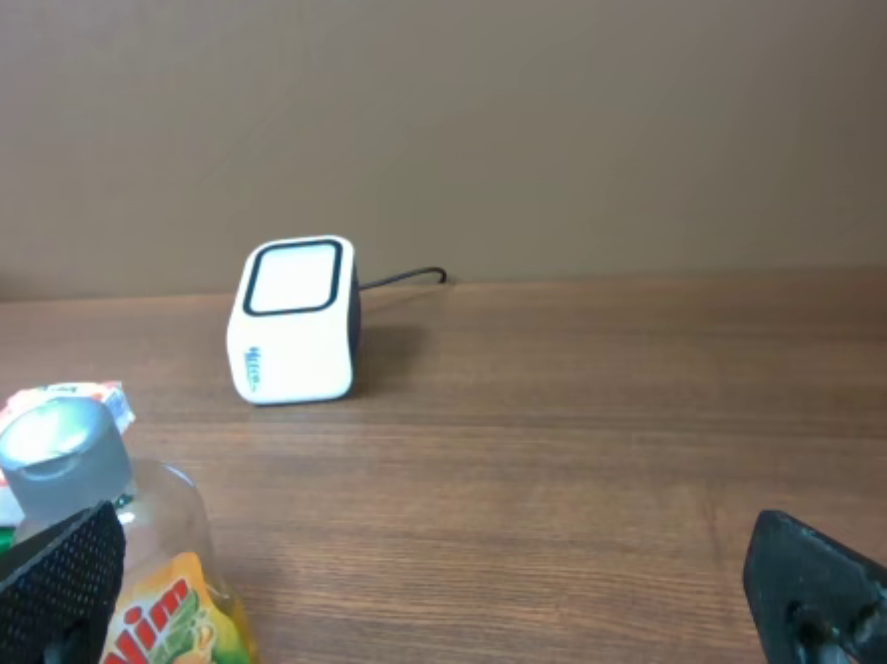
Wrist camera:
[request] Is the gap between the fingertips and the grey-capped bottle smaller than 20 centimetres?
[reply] Yes
